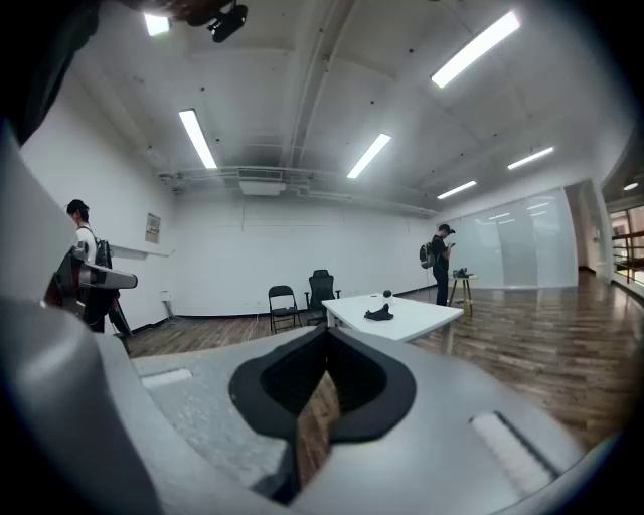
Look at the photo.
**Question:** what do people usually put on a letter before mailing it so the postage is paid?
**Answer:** a stamp

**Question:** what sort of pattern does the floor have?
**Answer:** it has a wood-plank look with streaks of lighter and darker brown.

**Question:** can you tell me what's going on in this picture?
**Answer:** it's a wide fisheye view from a gripper in a bright white room, with a white table, two black chairs and two people in dark caps standing off to the sides.

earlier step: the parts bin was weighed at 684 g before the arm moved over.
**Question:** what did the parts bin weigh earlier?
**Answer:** 684 g

**Question:** how far away is the point at (315, 266) from the camera in this shot
Answer in feet. Answer in a sentence.
**Answer:** It's 11.4 ft away.

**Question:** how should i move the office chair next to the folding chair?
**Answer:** hold it by the backrest or an armrest and move it slowly so it doesn't bump the table or the other chair.

